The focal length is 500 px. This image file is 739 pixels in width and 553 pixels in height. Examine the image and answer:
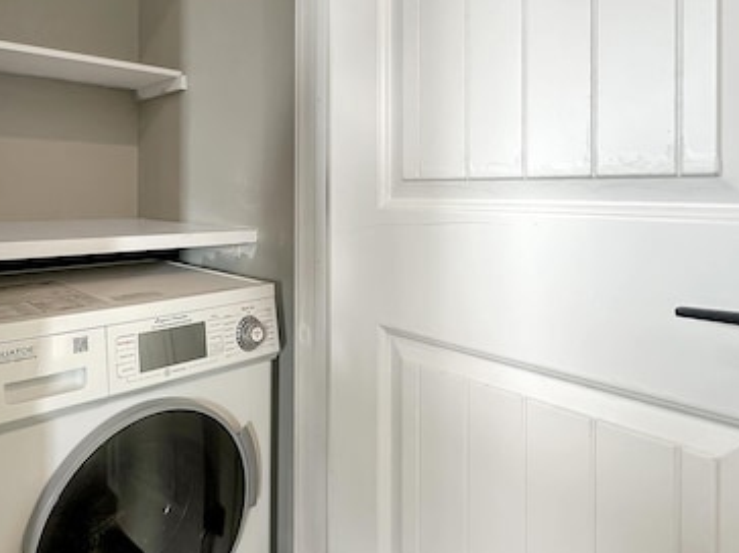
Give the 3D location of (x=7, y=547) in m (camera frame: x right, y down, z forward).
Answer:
(-0.61, 0.45, 0.79)

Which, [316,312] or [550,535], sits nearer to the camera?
[550,535]

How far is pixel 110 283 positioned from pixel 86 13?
986 mm

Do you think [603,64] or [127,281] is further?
[127,281]

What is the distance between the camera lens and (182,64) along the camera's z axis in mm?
1393

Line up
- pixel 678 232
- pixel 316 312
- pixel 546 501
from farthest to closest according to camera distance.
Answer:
pixel 316 312
pixel 546 501
pixel 678 232

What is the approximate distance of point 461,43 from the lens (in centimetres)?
78

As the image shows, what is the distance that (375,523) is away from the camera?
99cm

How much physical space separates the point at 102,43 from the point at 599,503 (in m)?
1.74

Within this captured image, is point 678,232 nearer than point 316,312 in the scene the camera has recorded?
Yes

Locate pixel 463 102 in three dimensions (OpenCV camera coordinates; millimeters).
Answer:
(131, -270, 790)

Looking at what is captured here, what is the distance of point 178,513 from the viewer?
1.08 m

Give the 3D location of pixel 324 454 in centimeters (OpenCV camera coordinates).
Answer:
(-11, 35, 109)

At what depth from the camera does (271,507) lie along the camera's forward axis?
4.25 feet

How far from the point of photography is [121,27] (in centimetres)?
151

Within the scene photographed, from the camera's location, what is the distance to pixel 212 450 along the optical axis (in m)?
1.11

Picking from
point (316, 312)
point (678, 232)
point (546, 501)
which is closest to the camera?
point (678, 232)

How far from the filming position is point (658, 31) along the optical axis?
62 cm

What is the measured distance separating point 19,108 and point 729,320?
1.67m

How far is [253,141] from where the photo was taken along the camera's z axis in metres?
1.23

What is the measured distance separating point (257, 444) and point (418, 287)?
0.59m

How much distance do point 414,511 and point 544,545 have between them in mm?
214

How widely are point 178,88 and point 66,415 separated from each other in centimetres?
100
